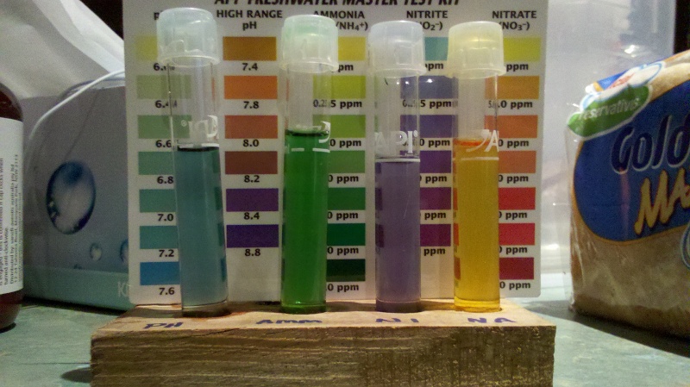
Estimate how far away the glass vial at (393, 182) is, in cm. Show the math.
Opposite edges: (395, 20), (405, 311)
Actual size ≈ 8.8 cm
Size in the image = √((405 - 395)² + (311 - 20)²) = 291 px
Focal length ≈ 550 px
Depth = focal length · actual size / size in the image = 550 · 8.8 / 291 = 16.6 cm
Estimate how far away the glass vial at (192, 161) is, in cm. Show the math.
Opposite edges: (186, 7), (205, 313)
Actual size ≈ 8.9 cm
Size in the image = √((205 - 186)² + (313 - 7)²) = 307 px
Depth = focal length · actual size / size in the image = 550 · 8.9 / 307 = 15.9 cm
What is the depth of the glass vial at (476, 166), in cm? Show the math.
Opposite edges: (476, 21), (476, 312)
Actual size ≈ 8.8 cm
Size in the image = 312 - 21 = 291 px
Depth = focal length · actual size / size in the image = 550 · 8.8 / 291 = 16.6 cm
